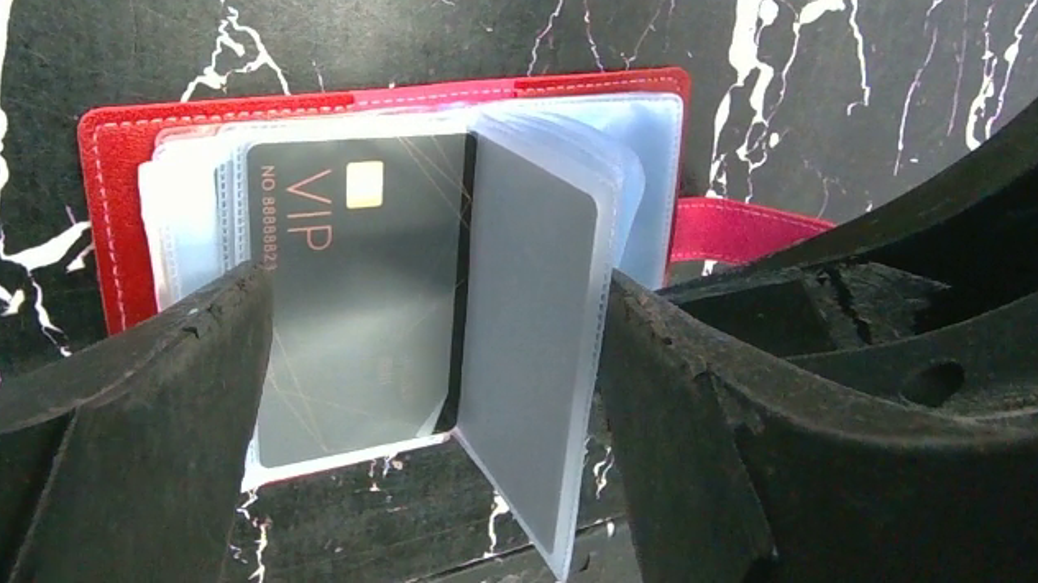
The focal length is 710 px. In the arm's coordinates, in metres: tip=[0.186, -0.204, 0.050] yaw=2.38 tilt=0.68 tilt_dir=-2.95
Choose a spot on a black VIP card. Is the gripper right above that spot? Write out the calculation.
Black VIP card: pixel (357, 201)
Spot straight below the gripper: (386, 240)
Offset right in the picture ≈ -0.007 m
Offset up in the picture ≈ 0.011 m
Picture right, in the arm's axes = (cos(yaw), sin(yaw)) = (cos(2.38), sin(2.38)) = (-0.724, 0.690)
Picture up, in the arm's axes = (-sin(yaw), cos(yaw)) = (-0.690, -0.724)
Move = offset right × picture right + offset up × picture up = -0.007 × (-0.724, 0.690) + 0.011 × (-0.690, -0.724) = (-0.003, -0.013) m
Goal = tip + move = (0.186, -0.204) + (-0.003, -0.013) = (0.183, -0.217) m
Distance to move = √((-0.003)² + (-0.013)²) = 0.013 m
Lined up (within 0.02 m)? 0.013 < 0.02, so yes
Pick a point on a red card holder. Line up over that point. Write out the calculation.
Red card holder: pixel (120, 130)
Spot straight below the gripper: (386, 240)
Offset right in the picture ≈ -0.054 m
Offset up in the picture ≈ 0.031 m
Picture right, in the arm's axes = (cos(yaw), sin(yaw)) = (cos(2.38), sin(2.38)) = (-0.724, 0.690)
Picture up, in the arm's axes = (-sin(yaw), cos(yaw)) = (-0.690, -0.724)
Move = offset right × picture right + offset up × picture up = -0.054 × (-0.724, 0.690) + 0.031 × (-0.690, -0.724) = (0.018, -0.060) m
Goal = tip + move = (0.186, -0.204) + (0.018, -0.060) = (0.204, -0.264) m
Distance to move = √(0.018² + (-0.060)²) = 0.063 m
Lined up before the move (within 0.02 m)? 0.063 ≥ 0.02, so no
